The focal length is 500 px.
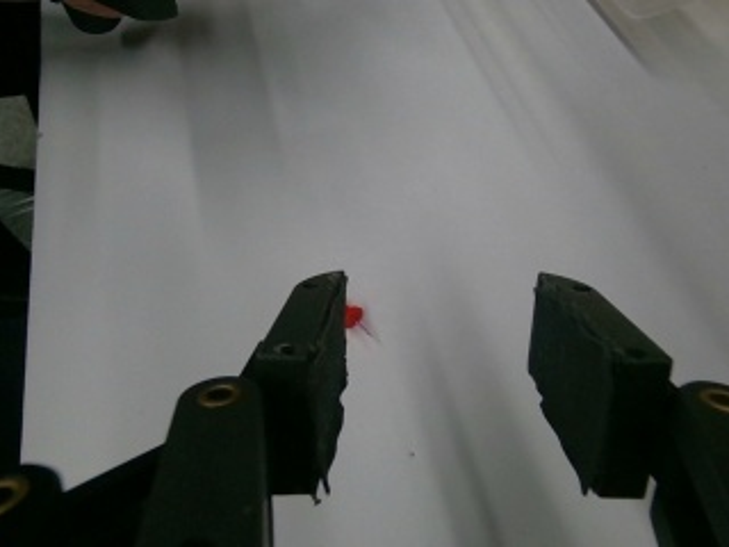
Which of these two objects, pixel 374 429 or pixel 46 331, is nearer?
pixel 374 429

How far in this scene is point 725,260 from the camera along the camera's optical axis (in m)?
0.162

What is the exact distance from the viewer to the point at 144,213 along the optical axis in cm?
22.5

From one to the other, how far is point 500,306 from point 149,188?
16.6cm

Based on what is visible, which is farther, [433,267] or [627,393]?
[433,267]

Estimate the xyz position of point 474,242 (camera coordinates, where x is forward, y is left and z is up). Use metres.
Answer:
(0.185, -0.042, 0.012)

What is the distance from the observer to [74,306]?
20.9 cm

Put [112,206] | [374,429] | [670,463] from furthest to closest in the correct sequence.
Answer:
[112,206], [374,429], [670,463]

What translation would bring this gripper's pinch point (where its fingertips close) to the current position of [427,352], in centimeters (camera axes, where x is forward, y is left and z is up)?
(5.7, -0.7, -2.0)

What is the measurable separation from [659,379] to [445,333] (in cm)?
10.7

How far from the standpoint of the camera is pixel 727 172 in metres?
0.176

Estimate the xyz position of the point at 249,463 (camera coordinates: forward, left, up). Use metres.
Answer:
(0.054, 0.012, -0.021)

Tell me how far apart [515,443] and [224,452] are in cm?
11.7

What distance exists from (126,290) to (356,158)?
11.0 centimetres

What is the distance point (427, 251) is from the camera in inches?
7.37

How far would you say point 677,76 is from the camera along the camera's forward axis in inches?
7.92

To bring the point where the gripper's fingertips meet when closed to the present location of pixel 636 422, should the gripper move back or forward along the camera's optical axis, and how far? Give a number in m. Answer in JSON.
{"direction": "back", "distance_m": 0.045}

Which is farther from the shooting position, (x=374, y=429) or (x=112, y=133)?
(x=112, y=133)

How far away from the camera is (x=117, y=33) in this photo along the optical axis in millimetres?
296

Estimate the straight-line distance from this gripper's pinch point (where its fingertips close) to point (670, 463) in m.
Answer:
0.058

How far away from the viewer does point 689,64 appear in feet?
0.665

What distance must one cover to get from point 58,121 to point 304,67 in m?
0.134

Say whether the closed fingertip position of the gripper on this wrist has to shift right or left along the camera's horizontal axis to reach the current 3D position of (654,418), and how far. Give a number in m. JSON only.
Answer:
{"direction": "right", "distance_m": 0.026}

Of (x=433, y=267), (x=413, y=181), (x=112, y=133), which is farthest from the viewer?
(x=112, y=133)

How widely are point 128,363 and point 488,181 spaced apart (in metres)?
0.156

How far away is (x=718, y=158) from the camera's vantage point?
180 mm

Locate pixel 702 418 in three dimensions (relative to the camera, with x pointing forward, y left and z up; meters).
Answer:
(0.060, -0.042, -0.018)
